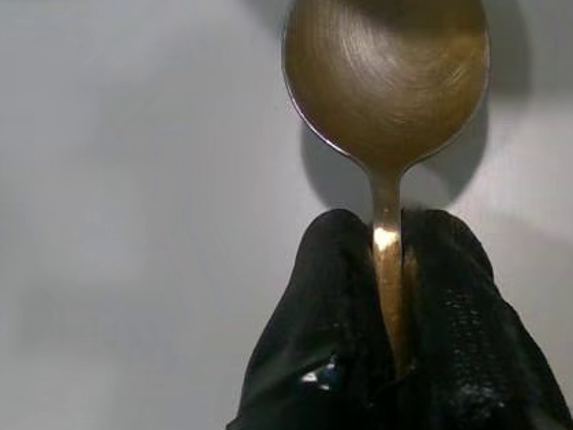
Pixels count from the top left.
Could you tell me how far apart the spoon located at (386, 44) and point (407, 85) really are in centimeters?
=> 1.0
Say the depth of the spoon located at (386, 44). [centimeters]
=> 11.1
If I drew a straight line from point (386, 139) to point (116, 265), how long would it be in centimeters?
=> 7.2
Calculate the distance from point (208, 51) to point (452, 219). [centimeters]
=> 9.2
